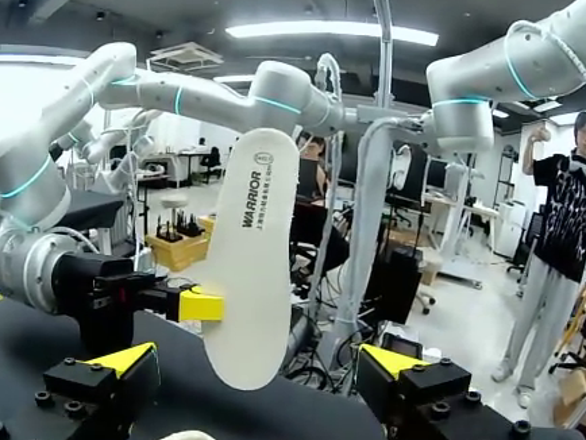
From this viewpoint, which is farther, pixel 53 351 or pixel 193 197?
pixel 193 197

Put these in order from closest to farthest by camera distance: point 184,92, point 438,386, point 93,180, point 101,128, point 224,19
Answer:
point 438,386 < point 184,92 < point 101,128 < point 93,180 < point 224,19

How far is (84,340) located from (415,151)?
107.1 cm

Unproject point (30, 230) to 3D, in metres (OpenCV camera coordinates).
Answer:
(-0.325, 0.003, 0.245)

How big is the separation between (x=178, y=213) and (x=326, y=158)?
1.568 m

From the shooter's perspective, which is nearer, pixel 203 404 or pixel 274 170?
pixel 274 170

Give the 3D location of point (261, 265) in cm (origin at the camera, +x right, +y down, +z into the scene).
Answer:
(-2.8, 4.0, 24.9)

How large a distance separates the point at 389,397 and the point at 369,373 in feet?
0.061

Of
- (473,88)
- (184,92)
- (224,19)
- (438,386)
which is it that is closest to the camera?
(438,386)

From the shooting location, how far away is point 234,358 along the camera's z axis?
0.238m

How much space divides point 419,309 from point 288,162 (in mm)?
2277

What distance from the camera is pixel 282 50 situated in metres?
4.653

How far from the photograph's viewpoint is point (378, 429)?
0.920ft

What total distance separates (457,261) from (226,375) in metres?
3.850

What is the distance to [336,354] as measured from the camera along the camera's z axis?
3.797ft

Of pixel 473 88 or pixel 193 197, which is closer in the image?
pixel 473 88

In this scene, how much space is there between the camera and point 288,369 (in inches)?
44.51

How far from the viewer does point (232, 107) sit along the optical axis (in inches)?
21.84

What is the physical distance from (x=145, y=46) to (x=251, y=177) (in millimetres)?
5705

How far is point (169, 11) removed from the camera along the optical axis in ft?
11.219

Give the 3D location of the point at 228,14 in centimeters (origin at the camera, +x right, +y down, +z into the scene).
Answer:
(-90.2, -338.6, 367.2)

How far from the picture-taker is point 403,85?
4.987m

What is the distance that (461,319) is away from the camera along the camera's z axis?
201.4 centimetres
